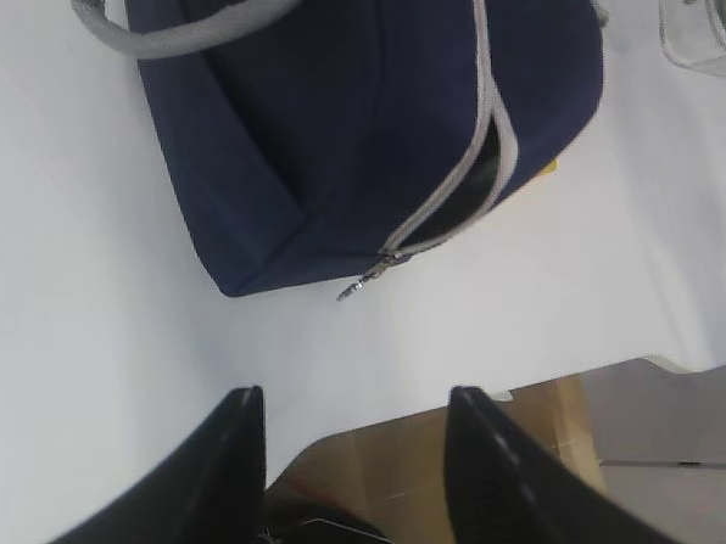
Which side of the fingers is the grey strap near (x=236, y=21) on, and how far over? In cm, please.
Left: 5 centimetres.
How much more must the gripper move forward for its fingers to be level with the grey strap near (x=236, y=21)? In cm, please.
17 centimetres.
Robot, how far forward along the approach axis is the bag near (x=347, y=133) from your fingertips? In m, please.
0.14 metres.
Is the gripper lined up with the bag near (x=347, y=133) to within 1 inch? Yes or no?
No.
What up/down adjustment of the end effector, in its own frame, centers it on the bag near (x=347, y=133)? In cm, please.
Up: 4 centimetres.
